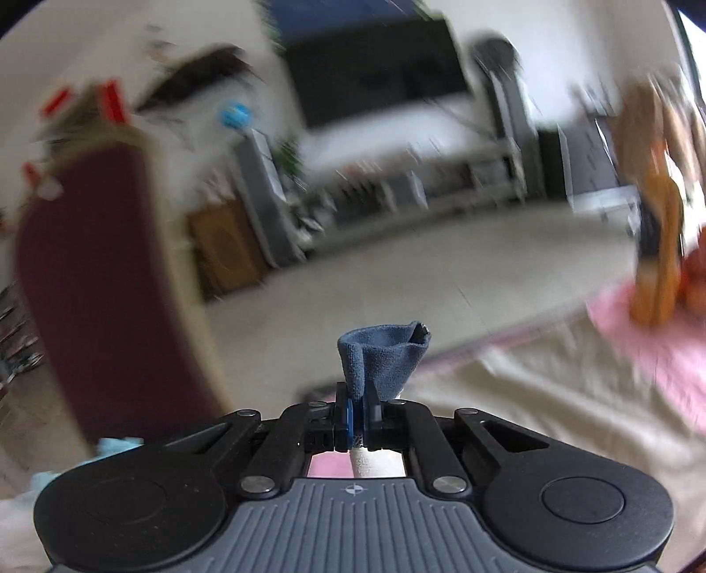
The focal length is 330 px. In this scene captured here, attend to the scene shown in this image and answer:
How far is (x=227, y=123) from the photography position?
1.819 meters

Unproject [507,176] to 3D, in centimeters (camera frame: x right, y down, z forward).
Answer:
(107.3, -94.7, 199.5)

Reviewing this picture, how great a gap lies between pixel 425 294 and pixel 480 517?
1.453 m

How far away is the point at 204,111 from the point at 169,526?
251.8 centimetres

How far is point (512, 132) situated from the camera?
183.1cm

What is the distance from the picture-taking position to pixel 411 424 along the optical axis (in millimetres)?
89

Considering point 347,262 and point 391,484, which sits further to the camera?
point 347,262

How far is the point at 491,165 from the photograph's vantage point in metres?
1.965

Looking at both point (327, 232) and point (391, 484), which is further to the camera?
point (327, 232)

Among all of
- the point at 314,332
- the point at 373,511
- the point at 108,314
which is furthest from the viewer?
the point at 314,332

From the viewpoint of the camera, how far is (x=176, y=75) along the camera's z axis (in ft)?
4.979

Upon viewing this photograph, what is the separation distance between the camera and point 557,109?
179.7cm

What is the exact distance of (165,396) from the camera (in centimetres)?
36.4

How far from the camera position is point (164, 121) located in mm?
1821

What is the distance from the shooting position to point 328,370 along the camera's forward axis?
1.194 meters

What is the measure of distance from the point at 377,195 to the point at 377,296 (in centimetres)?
90.0

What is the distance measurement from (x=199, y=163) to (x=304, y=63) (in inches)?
40.34

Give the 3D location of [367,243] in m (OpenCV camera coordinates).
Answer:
(0.082, -0.460, 2.242)

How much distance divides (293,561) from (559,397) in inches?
16.37

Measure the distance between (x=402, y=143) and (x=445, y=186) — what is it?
43.4 cm

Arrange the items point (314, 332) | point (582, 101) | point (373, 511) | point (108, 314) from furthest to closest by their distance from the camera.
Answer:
point (582, 101) → point (314, 332) → point (108, 314) → point (373, 511)

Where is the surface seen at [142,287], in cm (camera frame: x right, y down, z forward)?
(-25.1, -2.7, 32.7)

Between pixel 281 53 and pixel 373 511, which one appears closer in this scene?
pixel 373 511
